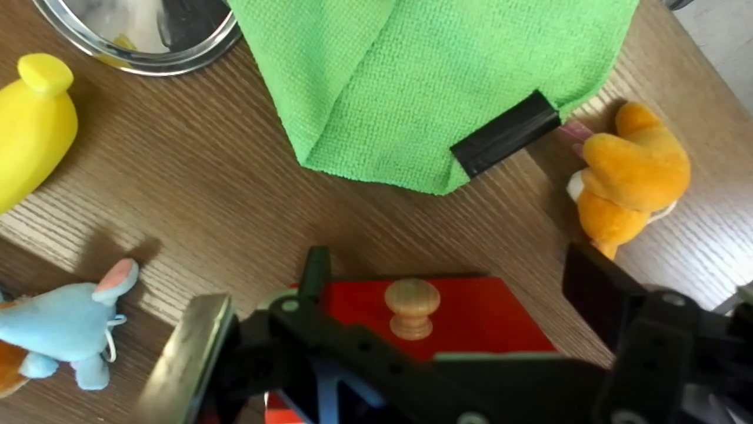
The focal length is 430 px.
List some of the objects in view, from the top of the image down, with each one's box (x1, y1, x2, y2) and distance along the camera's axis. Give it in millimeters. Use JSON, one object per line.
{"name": "green cloth", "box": [229, 0, 638, 194], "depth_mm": 202}
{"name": "silver metal lid", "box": [34, 0, 241, 76], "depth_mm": 190}
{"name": "yellow plastic banana", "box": [0, 54, 78, 214], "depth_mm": 177}
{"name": "orange plush toy", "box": [567, 102, 691, 259], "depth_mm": 181}
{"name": "light blue plush toy", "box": [0, 259, 139, 390], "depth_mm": 206}
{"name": "red box", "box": [265, 277, 555, 424], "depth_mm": 200}

